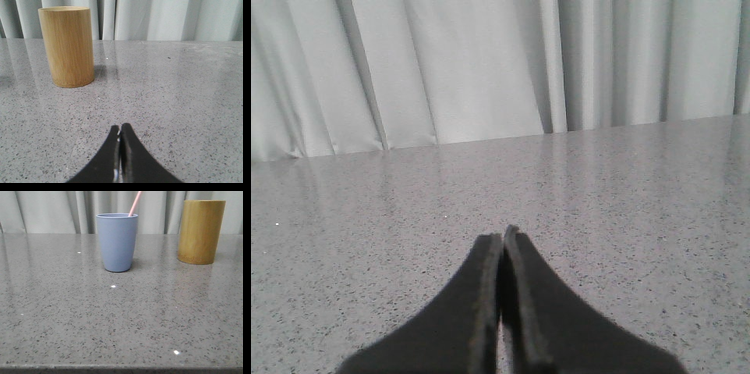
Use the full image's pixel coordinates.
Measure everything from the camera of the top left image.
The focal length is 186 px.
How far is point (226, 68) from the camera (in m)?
0.422
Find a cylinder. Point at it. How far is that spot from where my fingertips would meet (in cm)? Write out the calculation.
Where the fingertips would meet: at (124, 138), depth ≈ 11.7 cm
Cylinder: at (67, 46), depth ≈ 29.9 cm
Ahead = object depth - fingertip depth = 29.9 - 11.7 = 18.2 cm
Right of the fingertips ≈ -8.7 cm
Down from the fingertips ≈ -9.6 cm
Straight-line distance = √(ahead² + right² + down²) = √(18.2² + (-8.7)² + (-9.6)²) = 22.3 cm
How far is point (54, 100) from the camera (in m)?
0.298
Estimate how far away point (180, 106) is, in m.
0.285
